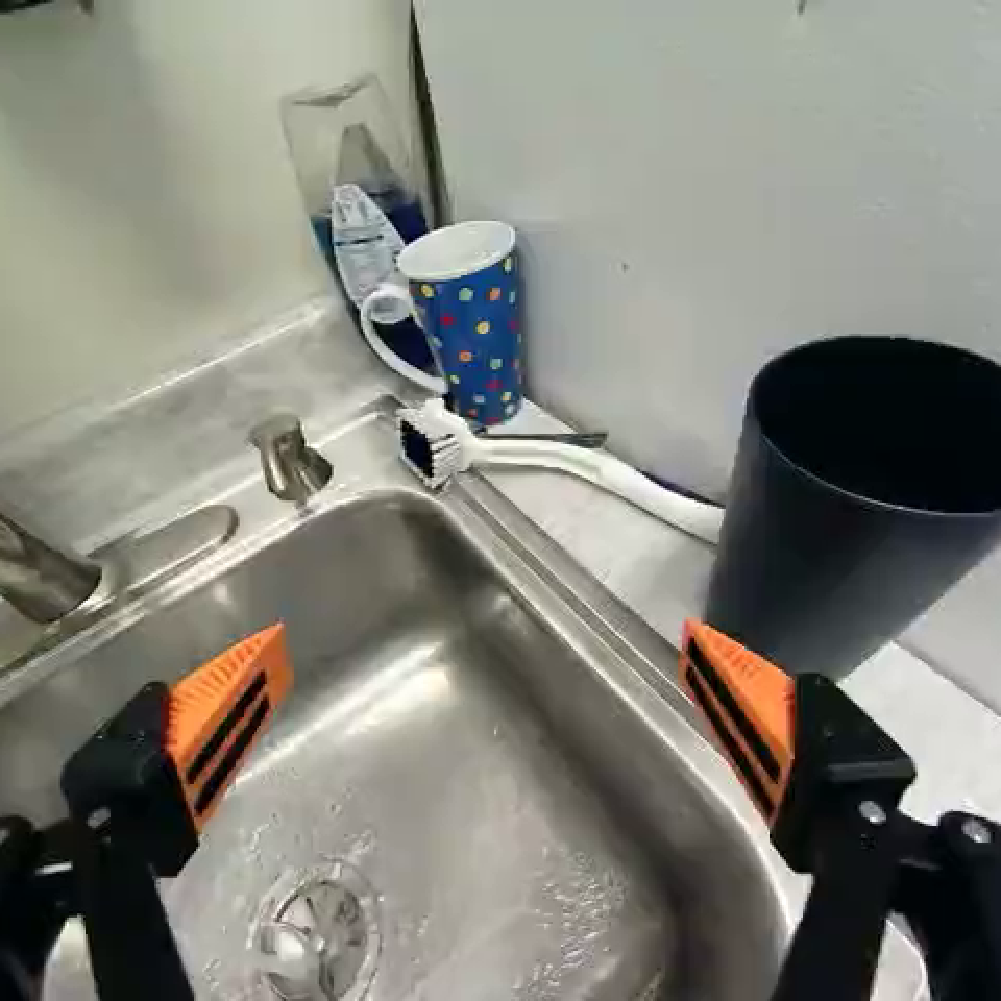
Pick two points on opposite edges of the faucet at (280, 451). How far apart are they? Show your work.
True size ≈ 6.9 cm
Edge pixels: (259, 423), (312, 493)
Apparent size = √((312 − 259)² + (493 − 423)²) = 88 px
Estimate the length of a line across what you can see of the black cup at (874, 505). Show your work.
True size ≈ 9.4 cm
Edge pixels: (758, 375), (948, 588)
Apparent size = √((948 − 758)² + (588 − 375)²) = 285 px
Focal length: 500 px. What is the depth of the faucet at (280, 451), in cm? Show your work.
Distance = focal length × true size / apparent size = 500 × 6.9 / 88 = 39.2 cm
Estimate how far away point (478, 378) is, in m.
0.40
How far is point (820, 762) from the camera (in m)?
0.11
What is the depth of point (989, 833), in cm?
9.6
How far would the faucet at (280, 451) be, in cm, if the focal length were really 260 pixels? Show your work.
Distance = focal length × true size / apparent size = 260 × 6.9 / 88 = 20.4 cm
